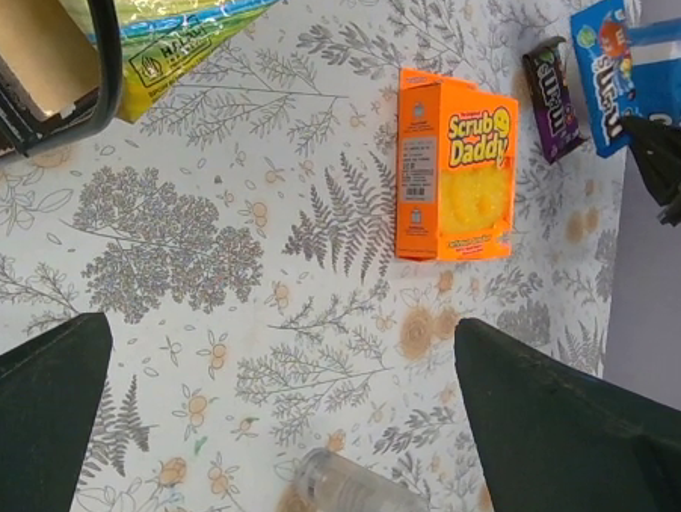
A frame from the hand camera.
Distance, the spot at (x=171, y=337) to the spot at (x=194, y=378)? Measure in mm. 32 millimetres.
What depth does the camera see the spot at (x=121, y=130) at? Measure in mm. 323 millimetres.
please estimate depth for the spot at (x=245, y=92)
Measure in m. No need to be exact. 0.38 metres.
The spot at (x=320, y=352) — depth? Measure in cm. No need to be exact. 44 centimetres.
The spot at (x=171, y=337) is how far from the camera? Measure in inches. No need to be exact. 14 inches.
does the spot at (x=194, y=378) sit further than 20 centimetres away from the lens Yes.
